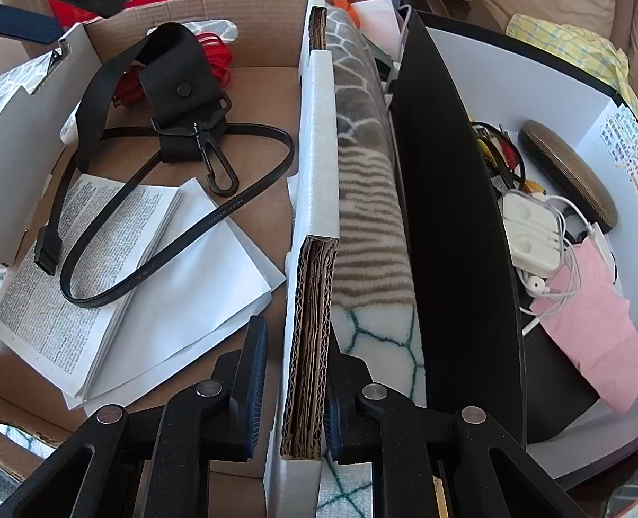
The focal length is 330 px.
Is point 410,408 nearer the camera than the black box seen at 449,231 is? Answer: Yes
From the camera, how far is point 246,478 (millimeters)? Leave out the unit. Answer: 105
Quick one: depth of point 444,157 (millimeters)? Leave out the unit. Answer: 178
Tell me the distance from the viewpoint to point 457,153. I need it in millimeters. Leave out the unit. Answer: 161
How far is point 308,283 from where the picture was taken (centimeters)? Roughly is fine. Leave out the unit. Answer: 8
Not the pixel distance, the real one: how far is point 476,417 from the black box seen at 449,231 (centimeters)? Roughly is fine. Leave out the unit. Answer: 12
